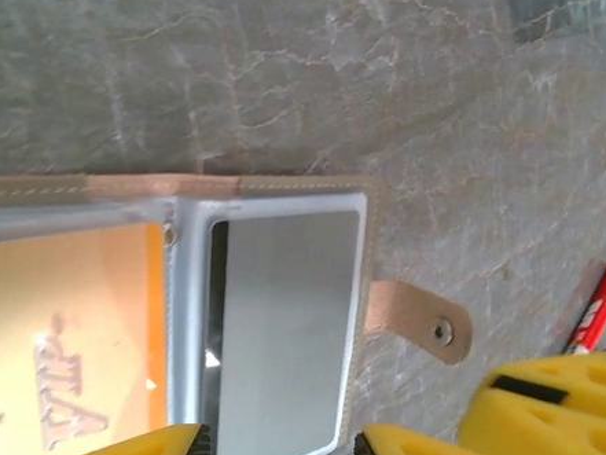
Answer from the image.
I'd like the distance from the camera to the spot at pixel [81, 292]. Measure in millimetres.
Close to 119 millimetres.
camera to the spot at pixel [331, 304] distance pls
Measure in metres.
Roughly 0.183 metres from the viewpoint.
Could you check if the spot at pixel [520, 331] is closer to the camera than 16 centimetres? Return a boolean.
False
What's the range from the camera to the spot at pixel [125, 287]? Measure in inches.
5.0 inches from the camera.
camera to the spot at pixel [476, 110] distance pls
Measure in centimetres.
Approximately 24.5 centimetres.
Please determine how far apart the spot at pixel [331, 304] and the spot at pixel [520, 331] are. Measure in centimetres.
Approximately 19.5 centimetres.
